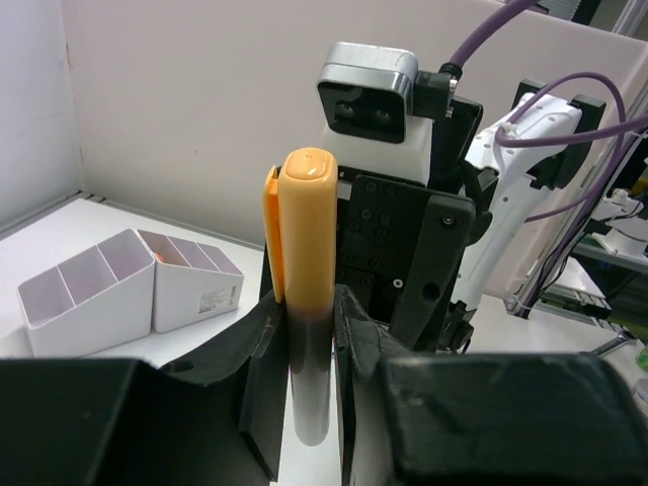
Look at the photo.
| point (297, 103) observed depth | 77.0 centimetres. |
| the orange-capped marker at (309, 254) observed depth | 10.6 centimetres. |
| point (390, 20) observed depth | 67.5 centimetres. |
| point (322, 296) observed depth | 11.6 centimetres. |
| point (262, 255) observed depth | 83.9 centimetres. |
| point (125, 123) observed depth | 83.8 centimetres. |
